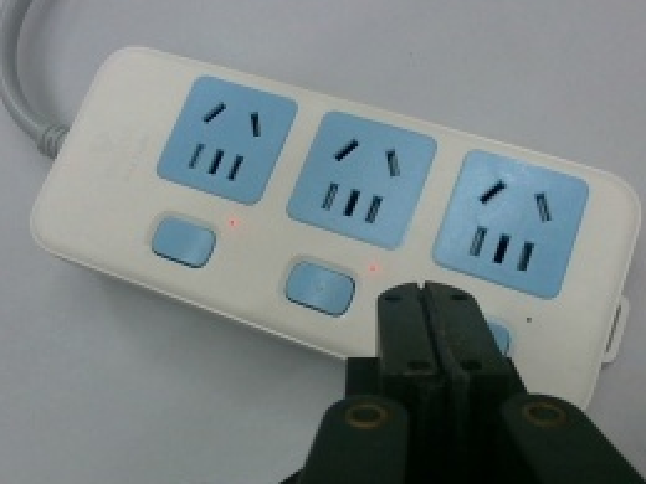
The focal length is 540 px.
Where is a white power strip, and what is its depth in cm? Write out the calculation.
Pixel: (267, 197)
Edge pixels: (60, 151), (621, 304)
Size in the image = sqrt((621 - 60)^2 + (304 - 151)^2) = 581 px
True size: about 16.7 cm
Depth = focal length * true size / size in the image = 540 * 16.7 / 581 = 15.5 cm
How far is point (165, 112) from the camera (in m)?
0.162
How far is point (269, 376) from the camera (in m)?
0.173
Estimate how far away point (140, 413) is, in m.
0.174
